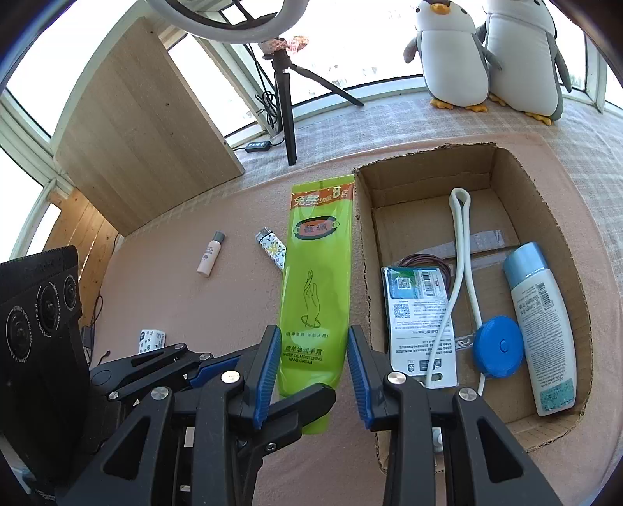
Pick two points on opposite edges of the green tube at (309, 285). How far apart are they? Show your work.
True size ≈ 3.5 cm
Edges: (282, 284), (350, 287)
Size in the image = √((350 - 282)² + (287 - 284)²) = 68 px
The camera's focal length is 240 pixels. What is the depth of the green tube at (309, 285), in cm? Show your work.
Distance = focal length × true size / size in the image = 240 × 3.5 / 68 = 12.4 cm
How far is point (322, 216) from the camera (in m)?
0.127
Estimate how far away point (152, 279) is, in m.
0.407
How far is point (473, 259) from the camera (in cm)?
19.0
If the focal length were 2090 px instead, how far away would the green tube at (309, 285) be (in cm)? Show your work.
Distance = focal length × true size / size in the image = 2090 × 3.5 / 68 = 107.6 cm
